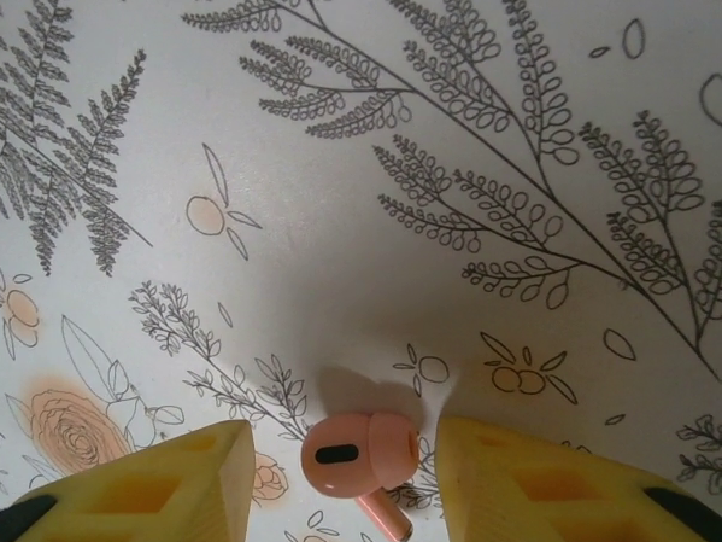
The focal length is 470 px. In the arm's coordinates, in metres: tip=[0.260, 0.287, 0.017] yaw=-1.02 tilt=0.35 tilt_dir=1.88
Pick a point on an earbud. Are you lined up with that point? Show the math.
Earbud: at (358, 456)
Where the gripper would land: (345, 440)
Offset right in the picture ~ 0.004 m
Offset up in the picture ~ 0.000 m
Picture right, in the arm's axes = (cos(yaw), sin(yaw)) = (cos(-1.02), sin(-1.02)) = (0.523, -0.852)
Picture up, in the arm's axes = (-sin(yaw), cos(yaw)) = (0.852, 0.523)
Move = offset right * picture right + offset up * picture up = 0.004 * (0.523, -0.852) + 0.000 * (0.852, 0.523) = (0.002, -0.003) m
Goal = tip + move = (0.260, 0.287) + (0.002, -0.003) = (0.262, 0.284) m
Length of the move = sqrt(0.002**2 + (-0.003)**2) = 0.004 m
Lined up (within 0.02 m)? 0.004 < 0.02, so yes
